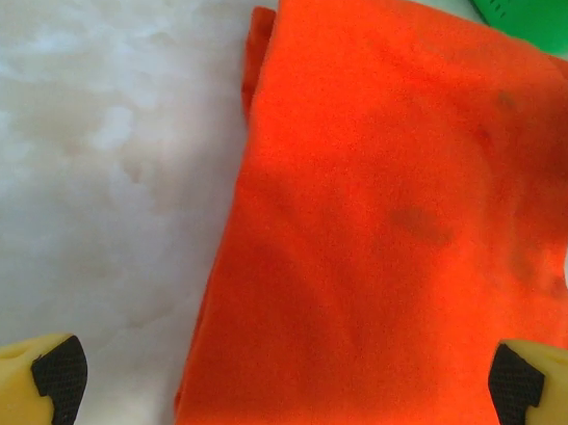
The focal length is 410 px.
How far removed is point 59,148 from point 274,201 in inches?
3.95

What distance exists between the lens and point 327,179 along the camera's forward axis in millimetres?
167

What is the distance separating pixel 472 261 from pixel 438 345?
0.121 feet

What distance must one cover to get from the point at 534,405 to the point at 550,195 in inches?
5.59

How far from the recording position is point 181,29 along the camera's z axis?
22.6cm

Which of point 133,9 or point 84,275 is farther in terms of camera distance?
point 133,9

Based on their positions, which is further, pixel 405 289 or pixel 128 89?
pixel 128 89

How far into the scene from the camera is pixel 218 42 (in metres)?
0.23

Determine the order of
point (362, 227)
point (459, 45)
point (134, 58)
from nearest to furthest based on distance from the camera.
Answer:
point (362, 227) < point (459, 45) < point (134, 58)

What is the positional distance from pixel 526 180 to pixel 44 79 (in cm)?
23.0

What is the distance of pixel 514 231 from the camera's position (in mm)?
180

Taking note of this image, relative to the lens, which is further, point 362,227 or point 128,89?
point 128,89

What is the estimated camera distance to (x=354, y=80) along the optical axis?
178 mm

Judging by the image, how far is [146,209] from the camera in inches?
7.16

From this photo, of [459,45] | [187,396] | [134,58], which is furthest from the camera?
[134,58]

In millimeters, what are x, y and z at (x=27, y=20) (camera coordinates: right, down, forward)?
(-127, -95, 199)

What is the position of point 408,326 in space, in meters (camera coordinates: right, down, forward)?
(0.046, 0.042, 0.152)

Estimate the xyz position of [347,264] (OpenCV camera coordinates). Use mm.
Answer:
(25, 20, 158)

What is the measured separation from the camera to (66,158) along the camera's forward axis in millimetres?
179

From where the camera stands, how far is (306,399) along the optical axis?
0.471 feet

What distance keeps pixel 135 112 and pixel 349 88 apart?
0.10m

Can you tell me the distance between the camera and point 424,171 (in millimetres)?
171

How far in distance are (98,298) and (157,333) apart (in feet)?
0.09
